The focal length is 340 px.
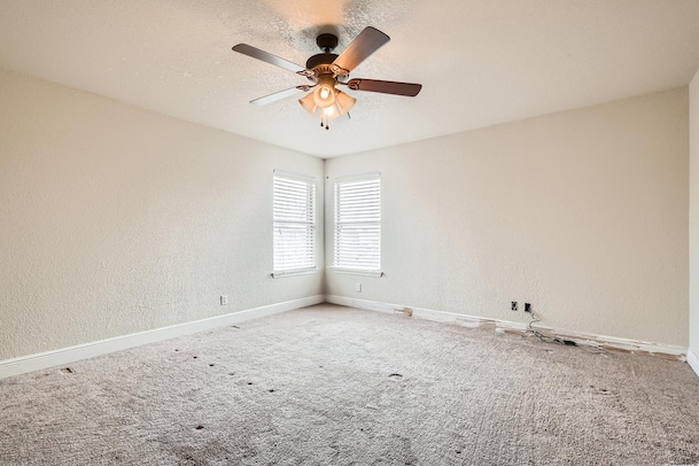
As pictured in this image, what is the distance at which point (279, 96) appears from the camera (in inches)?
99.0

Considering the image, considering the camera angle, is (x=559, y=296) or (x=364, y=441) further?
(x=559, y=296)

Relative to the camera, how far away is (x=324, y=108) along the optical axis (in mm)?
2395

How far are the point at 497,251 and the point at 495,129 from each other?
1.43 m

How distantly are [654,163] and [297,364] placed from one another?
3.67 metres

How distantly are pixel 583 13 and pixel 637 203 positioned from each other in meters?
2.03

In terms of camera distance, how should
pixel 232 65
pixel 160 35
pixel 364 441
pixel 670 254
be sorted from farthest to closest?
pixel 670 254 > pixel 232 65 > pixel 160 35 > pixel 364 441

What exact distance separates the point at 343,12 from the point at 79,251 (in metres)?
2.98

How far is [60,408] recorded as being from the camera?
2140 millimetres

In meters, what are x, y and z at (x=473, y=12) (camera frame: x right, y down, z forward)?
(0.72, -1.29, 1.96)

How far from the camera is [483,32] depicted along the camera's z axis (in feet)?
7.06

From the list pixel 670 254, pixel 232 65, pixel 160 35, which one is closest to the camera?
pixel 160 35

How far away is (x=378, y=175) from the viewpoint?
16.1 feet

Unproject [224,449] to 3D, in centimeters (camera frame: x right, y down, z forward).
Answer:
(-65, 112, 174)

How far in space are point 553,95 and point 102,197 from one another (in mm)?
4305

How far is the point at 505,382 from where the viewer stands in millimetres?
2554

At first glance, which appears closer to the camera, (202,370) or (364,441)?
(364,441)

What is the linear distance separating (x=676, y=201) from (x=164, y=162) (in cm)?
491

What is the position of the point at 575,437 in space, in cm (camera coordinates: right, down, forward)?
(124, 112, 186)

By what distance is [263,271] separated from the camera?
4572mm

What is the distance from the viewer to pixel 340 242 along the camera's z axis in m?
5.38

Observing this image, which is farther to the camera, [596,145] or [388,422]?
[596,145]

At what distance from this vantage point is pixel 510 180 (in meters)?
3.85
